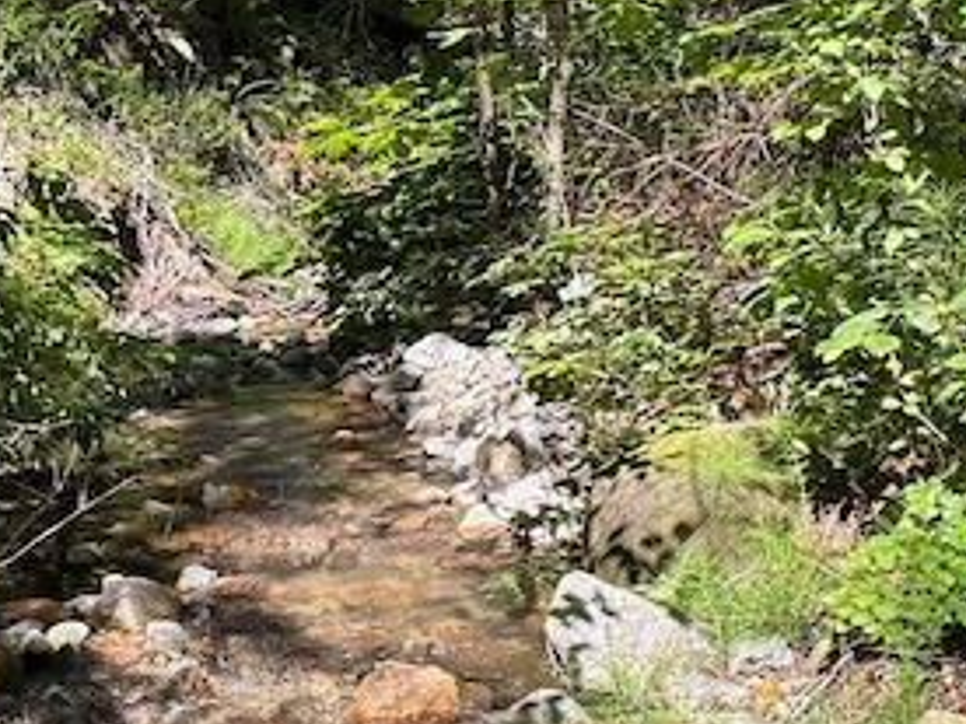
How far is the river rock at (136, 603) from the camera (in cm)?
475.0
